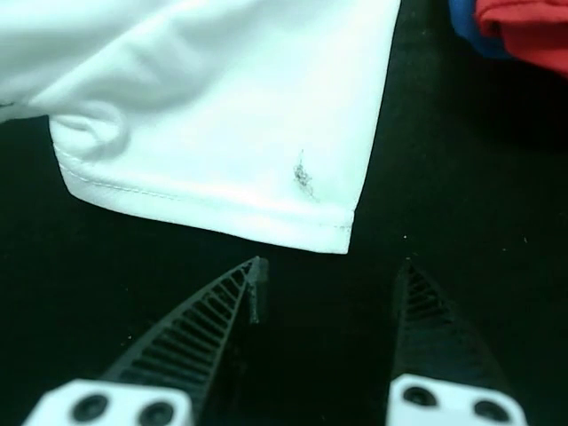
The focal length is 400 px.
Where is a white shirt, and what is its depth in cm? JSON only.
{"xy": [222, 107], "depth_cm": 15.5}
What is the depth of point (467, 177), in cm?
15.7
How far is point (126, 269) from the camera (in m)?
0.168
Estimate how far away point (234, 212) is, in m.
0.161
